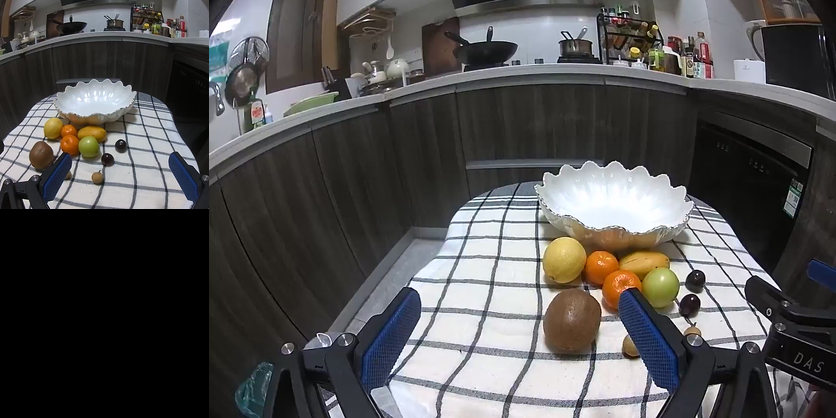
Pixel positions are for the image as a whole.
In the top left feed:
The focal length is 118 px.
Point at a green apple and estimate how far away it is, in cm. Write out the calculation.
Position in the image: (89, 146)
Edges: (83, 137), (93, 157)
Apparent size = √((93 − 83)² + (157 − 137)²) = 22 px
Actual size ≈ 4.7 cm
Distance = focal length × actual size ÷ apparent size = 118 × 4.7 ÷ 22 = 25.2 cm
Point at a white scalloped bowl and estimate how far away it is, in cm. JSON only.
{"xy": [95, 103], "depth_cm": 45.5}
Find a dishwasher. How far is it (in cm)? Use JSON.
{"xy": [200, 86], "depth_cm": 46.2}
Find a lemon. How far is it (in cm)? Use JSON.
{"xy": [53, 127], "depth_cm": 27.1}
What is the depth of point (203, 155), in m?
0.427
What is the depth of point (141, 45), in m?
0.749
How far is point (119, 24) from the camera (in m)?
0.836
